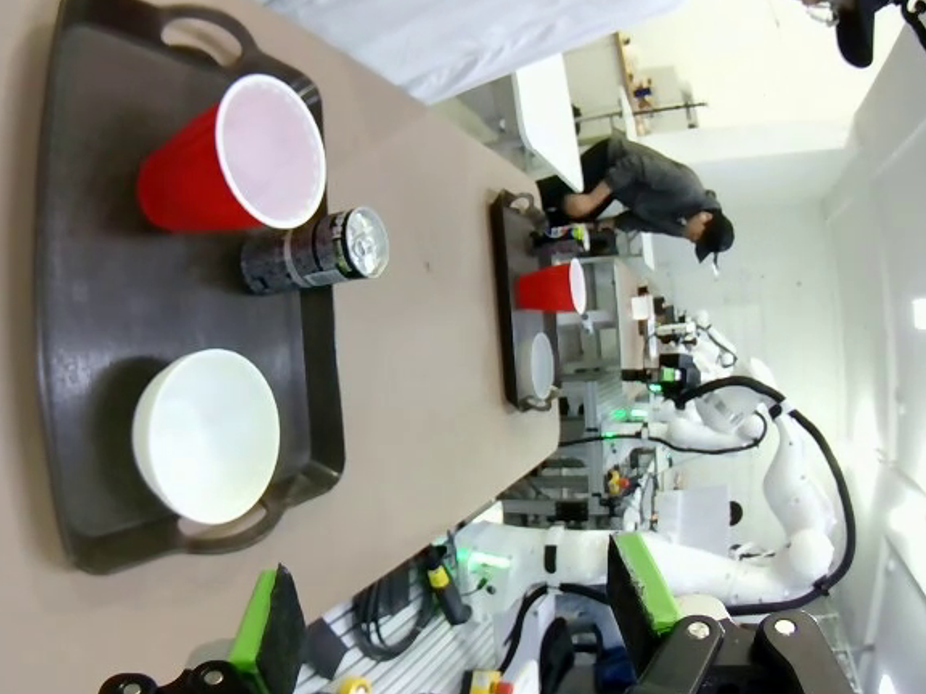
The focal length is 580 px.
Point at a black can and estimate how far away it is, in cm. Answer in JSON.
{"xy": [315, 249], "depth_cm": 44.8}
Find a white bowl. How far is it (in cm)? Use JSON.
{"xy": [208, 434], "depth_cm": 37.4}
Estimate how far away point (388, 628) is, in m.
0.907
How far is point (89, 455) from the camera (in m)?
0.340
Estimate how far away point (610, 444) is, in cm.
279.7
